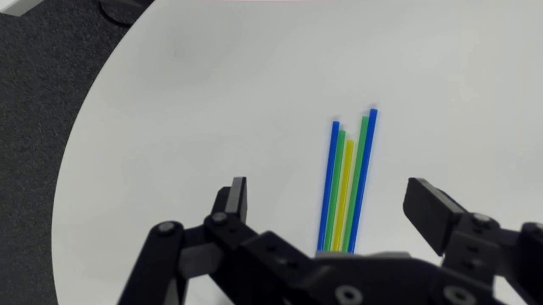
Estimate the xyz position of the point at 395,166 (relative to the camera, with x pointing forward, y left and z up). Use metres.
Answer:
(0.357, -0.158, -0.017)

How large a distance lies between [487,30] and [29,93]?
160.3cm

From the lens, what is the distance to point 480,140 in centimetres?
33.4

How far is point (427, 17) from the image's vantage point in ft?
1.030

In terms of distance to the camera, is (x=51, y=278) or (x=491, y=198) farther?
(x=51, y=278)

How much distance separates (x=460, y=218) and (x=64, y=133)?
60.80 inches

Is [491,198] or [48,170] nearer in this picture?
[491,198]

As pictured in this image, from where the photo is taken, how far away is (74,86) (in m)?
1.233

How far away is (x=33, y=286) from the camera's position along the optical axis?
1.570 m

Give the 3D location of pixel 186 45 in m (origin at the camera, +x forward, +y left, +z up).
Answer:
(0.364, 0.101, 0.134)

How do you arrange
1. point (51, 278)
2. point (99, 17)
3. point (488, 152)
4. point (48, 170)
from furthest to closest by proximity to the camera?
point (51, 278)
point (48, 170)
point (99, 17)
point (488, 152)

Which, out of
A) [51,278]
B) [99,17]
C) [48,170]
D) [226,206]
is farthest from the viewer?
[51,278]

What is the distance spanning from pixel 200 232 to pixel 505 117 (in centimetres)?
36.6

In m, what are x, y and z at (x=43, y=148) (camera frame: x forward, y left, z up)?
(1.336, 1.030, 0.019)

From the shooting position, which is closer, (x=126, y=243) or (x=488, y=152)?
(x=488, y=152)

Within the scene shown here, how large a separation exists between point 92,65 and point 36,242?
990 mm

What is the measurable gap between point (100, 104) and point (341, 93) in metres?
0.327

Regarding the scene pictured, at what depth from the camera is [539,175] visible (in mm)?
333

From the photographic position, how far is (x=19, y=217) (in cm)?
146.3

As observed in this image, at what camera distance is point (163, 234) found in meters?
0.106

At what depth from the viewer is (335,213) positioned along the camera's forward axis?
0.385 metres

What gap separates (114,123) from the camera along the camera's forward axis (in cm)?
40.8

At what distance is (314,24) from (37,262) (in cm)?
187.1
